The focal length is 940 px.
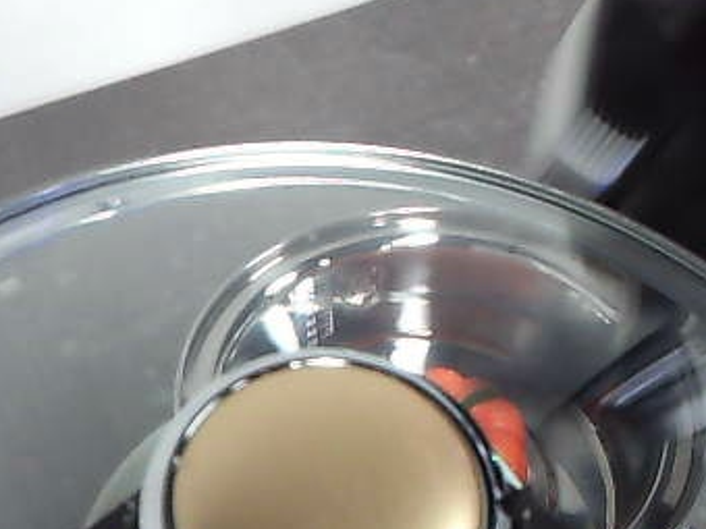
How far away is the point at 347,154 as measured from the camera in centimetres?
20.7

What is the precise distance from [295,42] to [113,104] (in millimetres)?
184

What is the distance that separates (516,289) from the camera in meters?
0.215

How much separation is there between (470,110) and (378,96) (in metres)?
0.082

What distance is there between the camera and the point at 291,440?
0.108 m

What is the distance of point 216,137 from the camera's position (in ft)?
2.635

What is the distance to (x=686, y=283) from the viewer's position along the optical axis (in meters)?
0.206

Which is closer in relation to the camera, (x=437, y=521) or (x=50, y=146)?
(x=437, y=521)

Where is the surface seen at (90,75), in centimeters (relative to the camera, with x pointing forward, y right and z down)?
(84.0, -23.2, -16.7)

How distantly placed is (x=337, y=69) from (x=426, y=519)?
79.8cm

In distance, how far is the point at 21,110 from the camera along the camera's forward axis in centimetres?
83.3

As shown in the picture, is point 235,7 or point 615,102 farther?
point 235,7

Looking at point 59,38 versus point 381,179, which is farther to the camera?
point 59,38

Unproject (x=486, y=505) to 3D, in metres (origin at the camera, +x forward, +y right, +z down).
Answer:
(0.106, 0.015, 0.027)

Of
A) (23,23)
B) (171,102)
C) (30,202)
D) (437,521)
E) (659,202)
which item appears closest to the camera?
(437,521)

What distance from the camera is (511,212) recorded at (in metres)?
0.211

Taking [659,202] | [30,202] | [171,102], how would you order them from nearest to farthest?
1. [30,202]
2. [659,202]
3. [171,102]

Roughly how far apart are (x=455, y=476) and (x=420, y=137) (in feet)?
2.304

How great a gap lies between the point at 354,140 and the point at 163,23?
0.209 meters

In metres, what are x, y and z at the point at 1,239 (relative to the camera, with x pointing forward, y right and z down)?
(0.195, -0.073, -0.005)

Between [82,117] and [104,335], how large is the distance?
0.669 m

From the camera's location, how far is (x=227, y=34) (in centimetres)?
88.8

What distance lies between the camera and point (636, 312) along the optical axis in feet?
0.698
